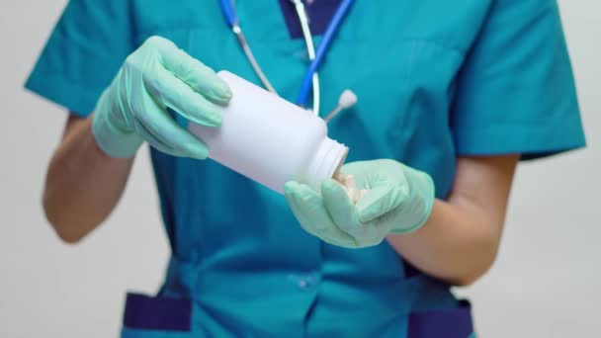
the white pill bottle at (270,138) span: 0.133 m
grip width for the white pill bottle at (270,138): 0.073 m
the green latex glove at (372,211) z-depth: 1.205 m
